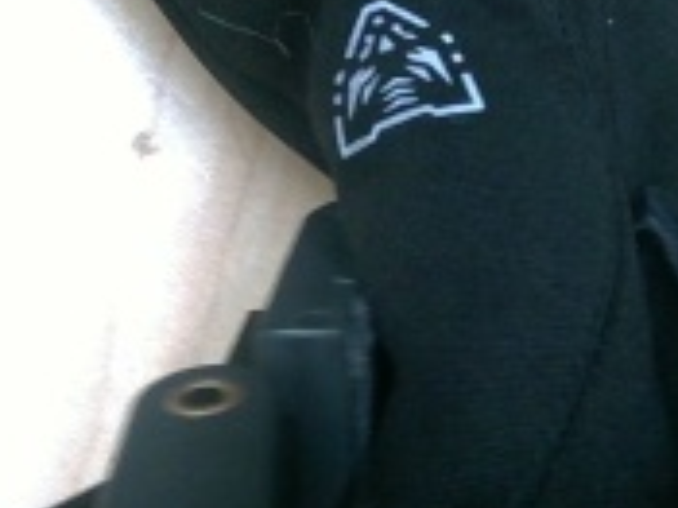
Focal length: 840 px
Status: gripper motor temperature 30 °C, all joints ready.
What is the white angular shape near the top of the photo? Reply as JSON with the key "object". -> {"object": "printed emblem"}
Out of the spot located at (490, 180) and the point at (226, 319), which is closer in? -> The spot located at (490, 180)
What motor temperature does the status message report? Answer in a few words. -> 30 °C
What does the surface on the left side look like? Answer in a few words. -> Pale and brightly lit
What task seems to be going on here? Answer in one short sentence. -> A gripper seems to be handling or reaching for a black fabric item.
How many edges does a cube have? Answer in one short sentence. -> A cube has twelve edges.
